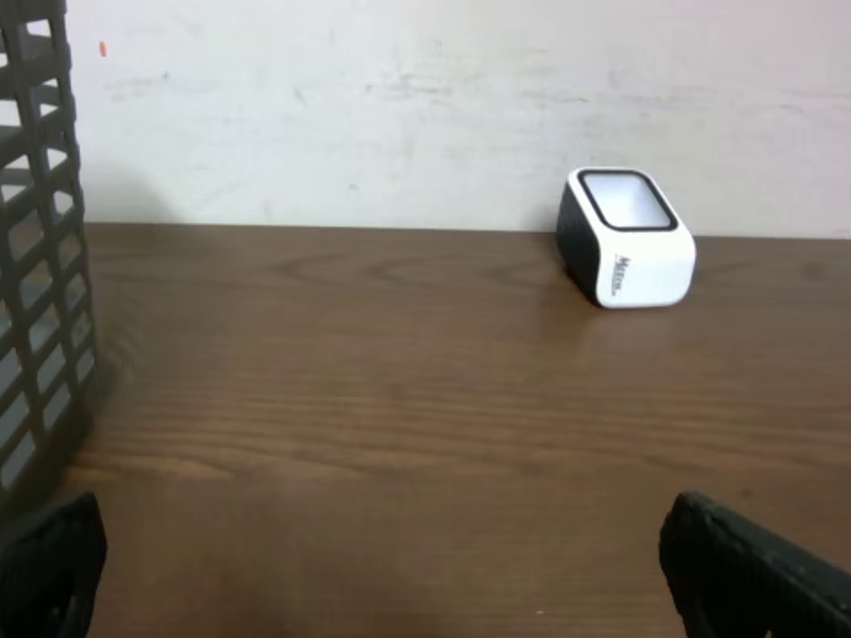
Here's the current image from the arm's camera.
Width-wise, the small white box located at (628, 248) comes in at 4 inches.
